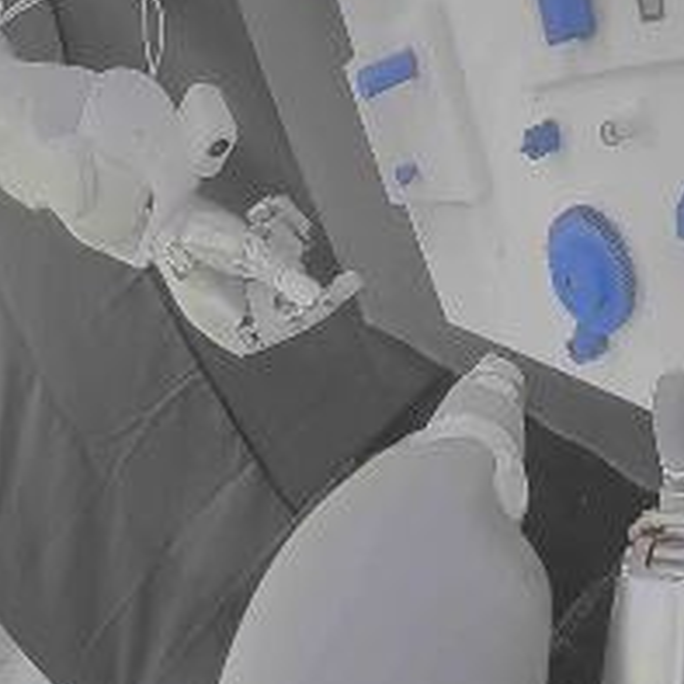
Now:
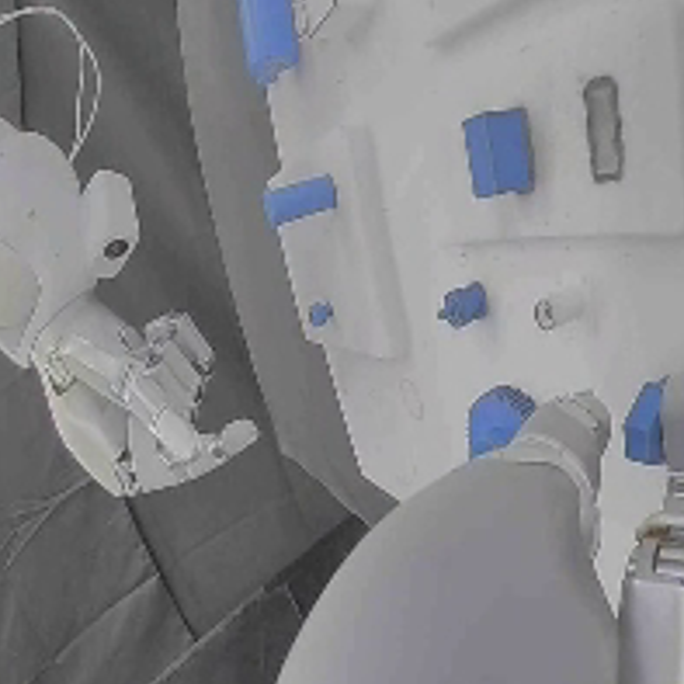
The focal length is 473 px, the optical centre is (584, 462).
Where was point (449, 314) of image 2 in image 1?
[528, 148]
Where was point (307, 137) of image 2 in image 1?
[383, 20]
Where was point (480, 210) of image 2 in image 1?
[550, 56]
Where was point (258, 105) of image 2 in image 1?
[326, 2]
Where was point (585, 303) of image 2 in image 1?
[641, 121]
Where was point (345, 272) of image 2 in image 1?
[430, 130]
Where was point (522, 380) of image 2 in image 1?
[593, 196]
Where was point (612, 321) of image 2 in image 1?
[665, 133]
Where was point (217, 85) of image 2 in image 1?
out of view
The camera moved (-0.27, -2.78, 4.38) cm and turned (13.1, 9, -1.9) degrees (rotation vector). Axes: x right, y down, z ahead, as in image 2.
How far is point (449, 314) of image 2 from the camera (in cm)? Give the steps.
Match in image 1: (528, 148)
Lens distortion: too large to triangulate
Depth ~ 19.8 cm
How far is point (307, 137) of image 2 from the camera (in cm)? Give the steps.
Match in image 1: (383, 20)
Lens distortion: too large to triangulate
Depth ~ 25.2 cm
